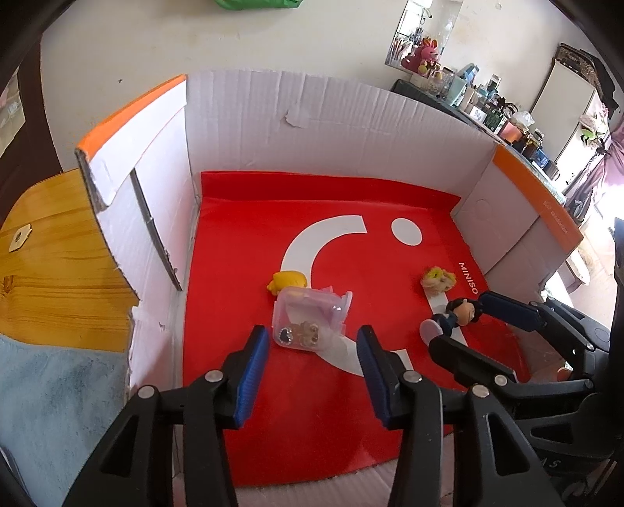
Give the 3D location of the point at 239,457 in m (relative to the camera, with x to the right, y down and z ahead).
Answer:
(-0.037, 0.095, 0.089)

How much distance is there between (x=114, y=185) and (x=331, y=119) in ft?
0.494

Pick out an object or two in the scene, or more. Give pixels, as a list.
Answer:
- clear plastic case [310, 319]
- yellow-haired doll [288, 281]

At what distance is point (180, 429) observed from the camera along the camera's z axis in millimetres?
87

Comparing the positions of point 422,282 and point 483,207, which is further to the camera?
point 483,207

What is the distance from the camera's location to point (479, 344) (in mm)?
151

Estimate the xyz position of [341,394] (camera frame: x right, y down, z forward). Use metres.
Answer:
(0.016, 0.069, 0.120)

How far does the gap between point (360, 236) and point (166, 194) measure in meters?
0.147

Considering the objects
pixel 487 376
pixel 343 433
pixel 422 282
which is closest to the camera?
pixel 487 376

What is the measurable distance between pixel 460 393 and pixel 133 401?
11.3cm

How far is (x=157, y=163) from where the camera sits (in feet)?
0.299

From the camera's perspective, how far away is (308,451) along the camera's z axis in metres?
0.097

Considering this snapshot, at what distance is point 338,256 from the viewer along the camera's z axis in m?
0.177

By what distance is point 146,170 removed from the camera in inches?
3.16

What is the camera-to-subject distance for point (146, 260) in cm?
9.4

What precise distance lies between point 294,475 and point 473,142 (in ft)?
0.948

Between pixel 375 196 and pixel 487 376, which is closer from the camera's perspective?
pixel 487 376

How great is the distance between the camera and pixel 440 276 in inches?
6.51
